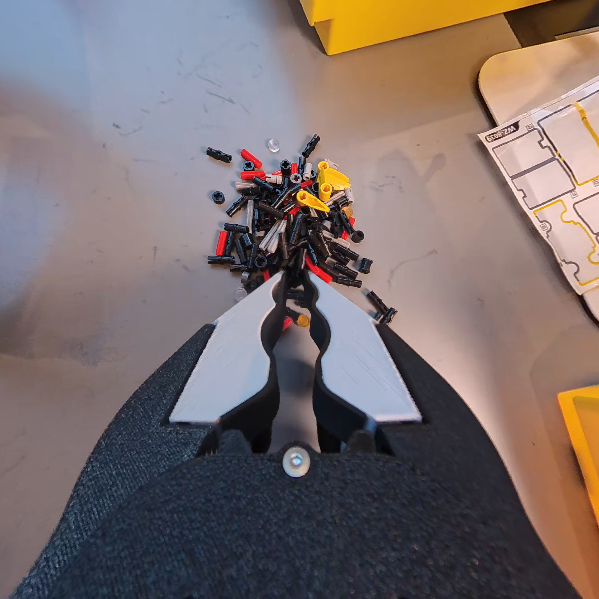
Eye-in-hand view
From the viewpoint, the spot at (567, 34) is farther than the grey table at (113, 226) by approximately forty-eight millimetres.
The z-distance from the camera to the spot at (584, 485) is one hundred forty-eight millimetres.
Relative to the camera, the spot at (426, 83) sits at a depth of one hundred ninety-one millimetres.
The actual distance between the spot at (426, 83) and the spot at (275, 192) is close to one hundred fifty millimetres.
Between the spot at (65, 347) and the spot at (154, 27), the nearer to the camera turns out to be the spot at (65, 347).
